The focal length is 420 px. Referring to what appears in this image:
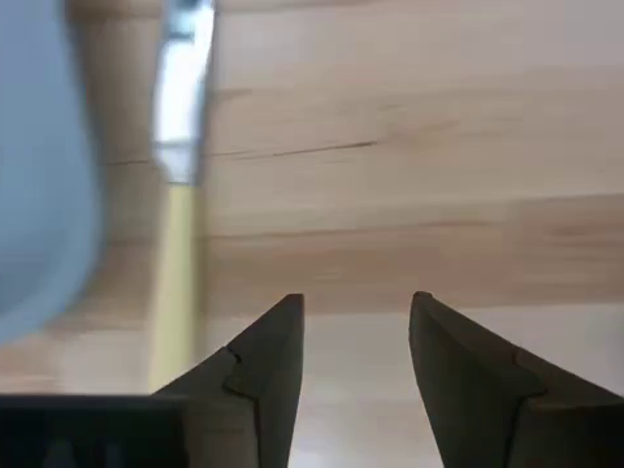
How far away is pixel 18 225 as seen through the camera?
171 millimetres

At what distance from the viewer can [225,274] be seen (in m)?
0.18

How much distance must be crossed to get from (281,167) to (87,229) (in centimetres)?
7.3

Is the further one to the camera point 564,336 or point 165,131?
point 564,336

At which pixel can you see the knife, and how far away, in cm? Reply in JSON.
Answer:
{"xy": [169, 278], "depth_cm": 17.5}

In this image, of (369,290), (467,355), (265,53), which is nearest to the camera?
(467,355)

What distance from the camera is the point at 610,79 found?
5.84 inches

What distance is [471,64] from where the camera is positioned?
0.489ft

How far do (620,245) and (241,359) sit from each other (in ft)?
0.55

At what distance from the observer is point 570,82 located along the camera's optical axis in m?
0.15

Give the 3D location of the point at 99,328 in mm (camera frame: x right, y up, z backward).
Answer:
(-95, -42, -189)

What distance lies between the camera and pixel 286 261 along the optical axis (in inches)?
6.91

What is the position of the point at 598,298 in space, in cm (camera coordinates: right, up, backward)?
(11.9, -2.7, -17.4)

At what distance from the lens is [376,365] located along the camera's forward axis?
18.9cm

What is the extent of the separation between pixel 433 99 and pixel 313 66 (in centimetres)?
4.5

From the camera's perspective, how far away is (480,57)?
148mm

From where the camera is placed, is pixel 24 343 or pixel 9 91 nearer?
pixel 9 91

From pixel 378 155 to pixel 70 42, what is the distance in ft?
0.38
